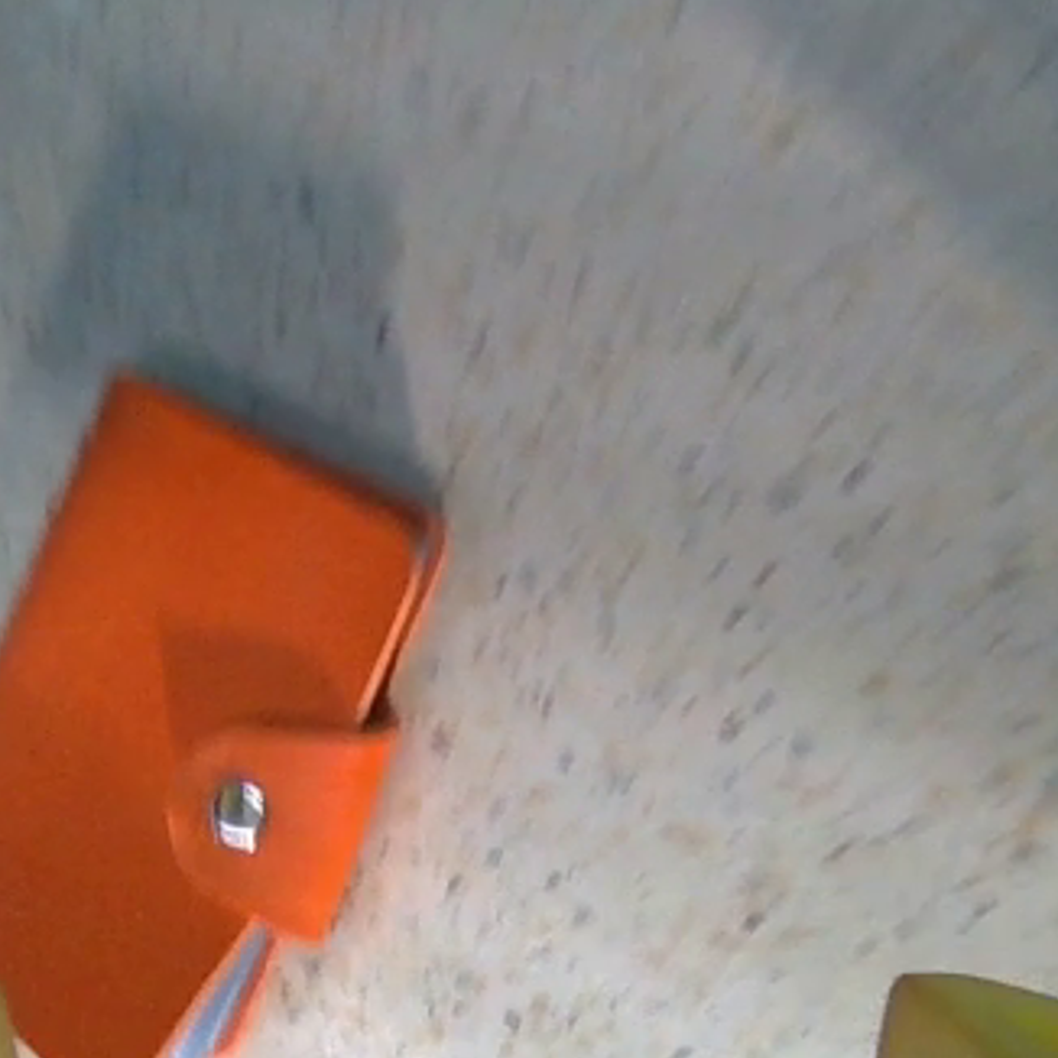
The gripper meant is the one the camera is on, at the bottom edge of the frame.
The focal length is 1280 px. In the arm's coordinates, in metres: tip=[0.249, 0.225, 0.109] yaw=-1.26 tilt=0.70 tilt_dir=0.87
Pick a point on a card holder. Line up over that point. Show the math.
Card holder: pixel (163, 738)
Where the gripper would land: (724, 885)
Gap right in the picture: about -0.086 m
Gap up in the picture: about 0.021 m
Picture right, in the arm's axes = (cos(yaw), sin(yaw)) = (cos(-1.26), sin(-1.26)) = (0.306, -0.952)
Picture up, in the arm's axes = (-sin(yaw), cos(yaw)) = (0.952, 0.306)
Move = gap right * picture right + gap up * picture up = -0.086 * (0.306, -0.952) + 0.021 * (0.952, 0.306) = (-0.006, 0.088) m
Target = tip + move = (0.249, 0.225) + (-0.006, 0.088) = (0.243, 0.313) m
Distance to move = sqrt((-0.006)^2 + 0.088^2) = 0.088 m
Lined up to begin with (within 0.02 m)? 0.088 >= 0.02, so no
